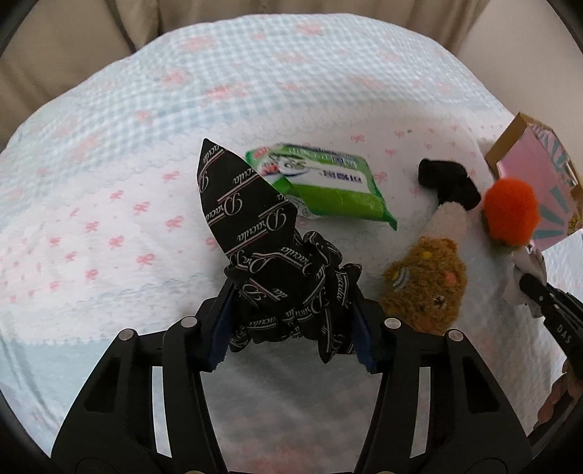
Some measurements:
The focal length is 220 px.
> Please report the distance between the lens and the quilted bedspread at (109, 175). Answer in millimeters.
167 mm, roughly.
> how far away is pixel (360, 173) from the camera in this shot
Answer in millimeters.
Pixel (360, 173) sits about 149 mm away.
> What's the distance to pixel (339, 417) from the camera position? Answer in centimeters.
Maybe 10.4 cm.
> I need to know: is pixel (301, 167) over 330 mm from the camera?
No
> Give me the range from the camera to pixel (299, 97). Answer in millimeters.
The depth is 224 mm.
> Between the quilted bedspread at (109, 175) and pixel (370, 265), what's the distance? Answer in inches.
Roughly 10.0 in.
